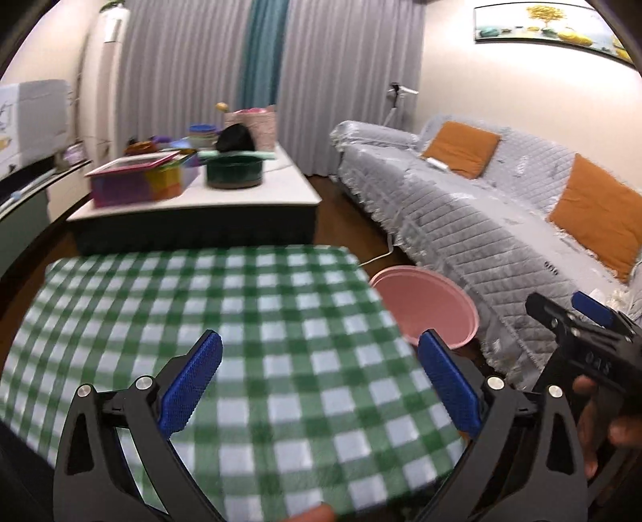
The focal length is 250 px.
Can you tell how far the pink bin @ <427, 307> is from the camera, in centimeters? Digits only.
57.9
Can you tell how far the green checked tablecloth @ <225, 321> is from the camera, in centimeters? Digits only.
32.5
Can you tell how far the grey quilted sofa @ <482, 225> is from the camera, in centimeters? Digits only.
64.0
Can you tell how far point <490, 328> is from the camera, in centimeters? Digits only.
60.0
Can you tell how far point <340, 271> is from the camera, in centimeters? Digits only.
46.3
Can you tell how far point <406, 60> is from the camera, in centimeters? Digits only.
177.6
